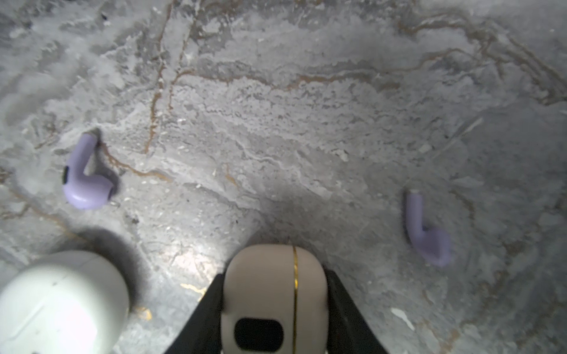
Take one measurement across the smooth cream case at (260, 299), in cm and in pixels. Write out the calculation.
Real size ≈ 4.1 cm
Opposite edges: (222, 299), (328, 299)
Apparent size = 328 - 222 = 106 px
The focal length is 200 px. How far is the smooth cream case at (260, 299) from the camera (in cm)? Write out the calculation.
Depth = focal length · real size / apparent size = 200 · 4.1 / 106 = 7.7 cm
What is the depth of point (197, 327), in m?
0.063
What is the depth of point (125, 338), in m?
0.099
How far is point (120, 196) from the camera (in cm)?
9.8
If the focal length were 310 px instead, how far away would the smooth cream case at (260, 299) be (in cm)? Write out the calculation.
Depth = focal length · real size / apparent size = 310 · 4.1 / 106 = 12.0 cm
